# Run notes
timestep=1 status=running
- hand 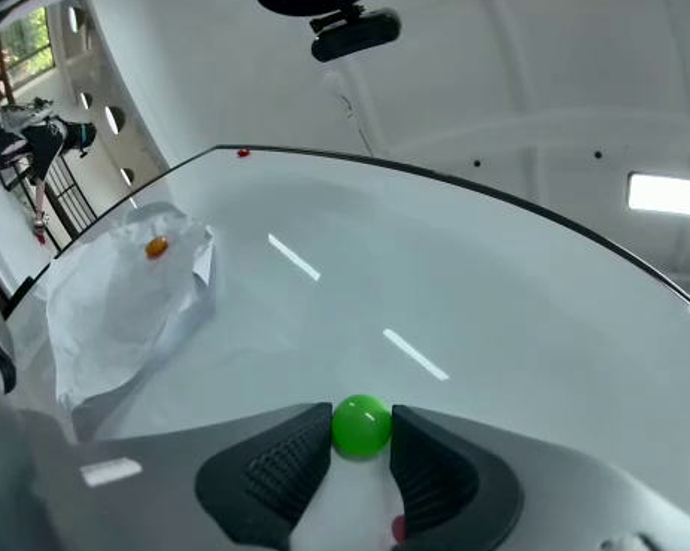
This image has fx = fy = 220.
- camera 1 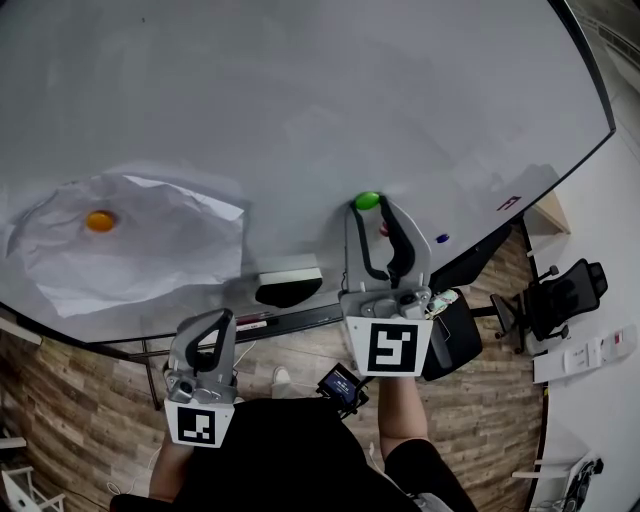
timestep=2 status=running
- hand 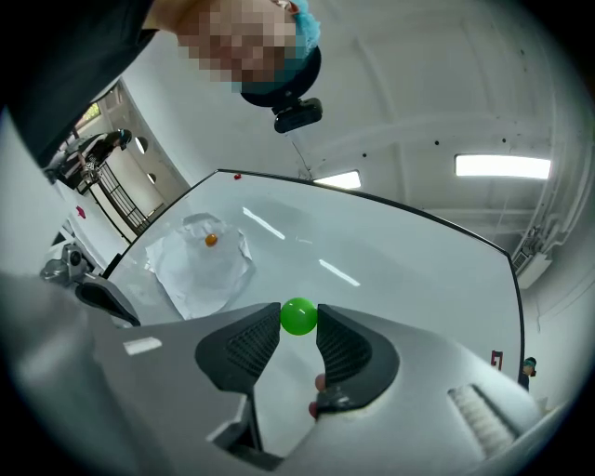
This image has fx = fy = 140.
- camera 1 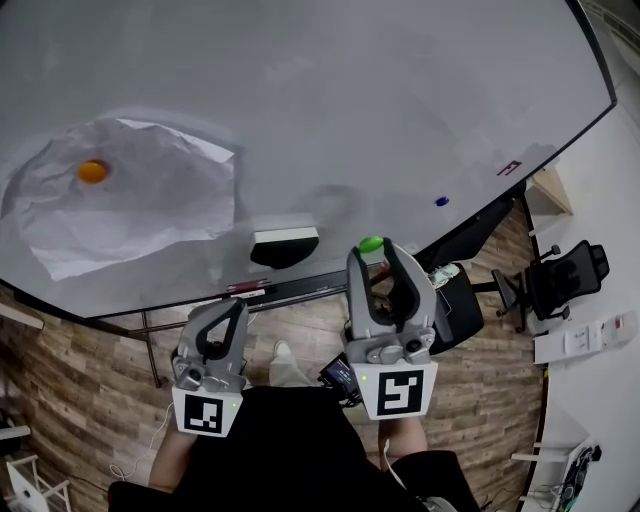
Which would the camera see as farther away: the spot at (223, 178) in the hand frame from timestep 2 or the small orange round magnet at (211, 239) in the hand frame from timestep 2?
the spot at (223, 178) in the hand frame from timestep 2
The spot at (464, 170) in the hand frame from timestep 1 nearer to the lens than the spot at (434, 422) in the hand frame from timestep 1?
no
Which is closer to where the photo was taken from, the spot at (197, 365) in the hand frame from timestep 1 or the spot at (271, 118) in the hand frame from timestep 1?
the spot at (197, 365) in the hand frame from timestep 1
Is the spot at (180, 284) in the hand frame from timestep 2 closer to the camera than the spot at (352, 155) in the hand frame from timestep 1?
yes
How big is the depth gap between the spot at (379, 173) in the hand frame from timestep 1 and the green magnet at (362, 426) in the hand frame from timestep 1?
about 8.3 inches
